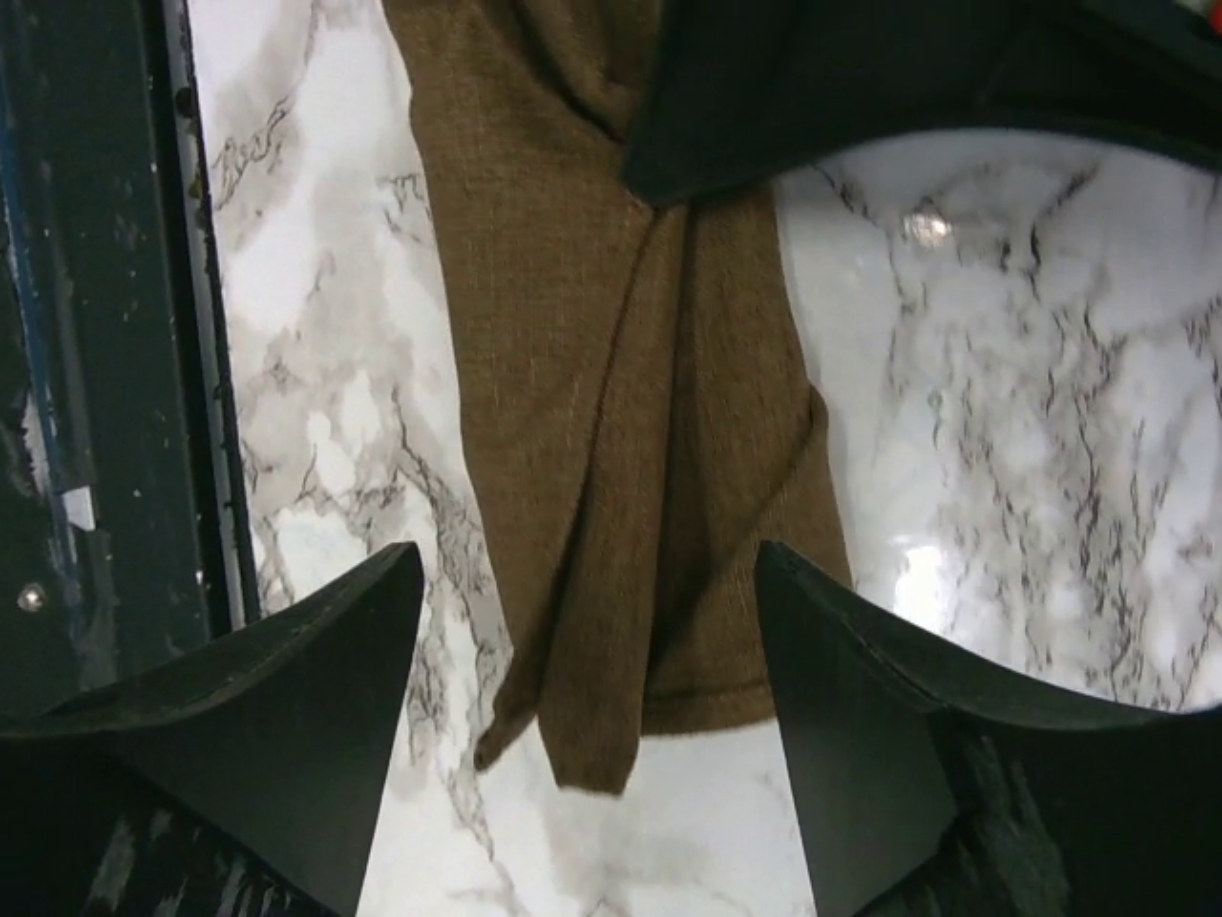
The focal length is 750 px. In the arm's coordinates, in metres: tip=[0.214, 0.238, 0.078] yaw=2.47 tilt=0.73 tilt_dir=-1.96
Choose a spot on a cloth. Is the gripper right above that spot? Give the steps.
Cloth: pixel (646, 421)
Going straight down, the gripper lands at: (627, 517)
Offset right in the picture ≈ 0.003 m
Offset up in the picture ≈ 0.023 m
Picture right, in the arm's axes = (cos(yaw), sin(yaw)) = (cos(2.47), sin(2.47)) = (-0.783, 0.622)
Picture up, in the arm's axes = (-sin(yaw), cos(yaw)) = (-0.622, -0.783)
Move = offset right × picture right + offset up × picture up = 0.003 × (-0.783, 0.622) + 0.023 × (-0.622, -0.783) = (-0.017, -0.016) m
Goal = tip + move = (0.214, 0.238) + (-0.017, -0.016) = (0.197, 0.222) m
Distance to move = √((-0.017)² + (-0.016)²) = 0.023 m
Lined up (within 0.02 m)? 0.023 ≥ 0.02, so no
